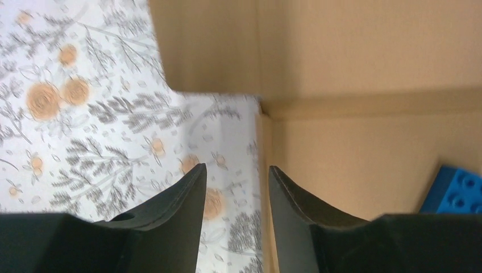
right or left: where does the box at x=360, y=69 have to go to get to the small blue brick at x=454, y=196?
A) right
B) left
A

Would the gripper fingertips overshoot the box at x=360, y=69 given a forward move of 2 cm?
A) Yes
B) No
B

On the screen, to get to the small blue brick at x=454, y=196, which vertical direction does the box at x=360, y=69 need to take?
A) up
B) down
B

